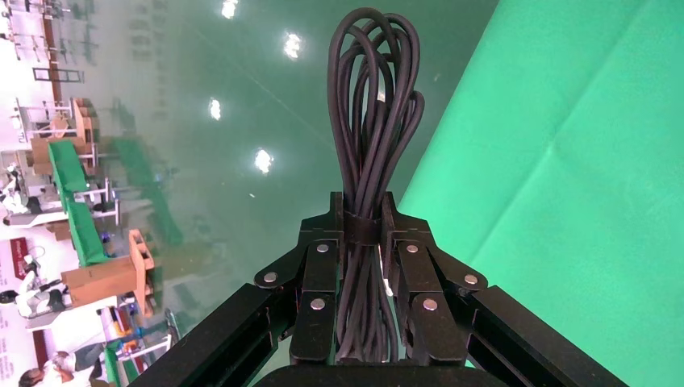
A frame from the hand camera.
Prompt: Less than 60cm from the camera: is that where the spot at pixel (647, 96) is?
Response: Yes

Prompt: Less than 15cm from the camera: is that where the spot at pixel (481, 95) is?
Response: No

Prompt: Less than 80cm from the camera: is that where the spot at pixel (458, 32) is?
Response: Yes

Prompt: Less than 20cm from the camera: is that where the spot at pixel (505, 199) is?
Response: No

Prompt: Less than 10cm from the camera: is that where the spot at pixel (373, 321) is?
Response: No

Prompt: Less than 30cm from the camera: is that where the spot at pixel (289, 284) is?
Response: Yes

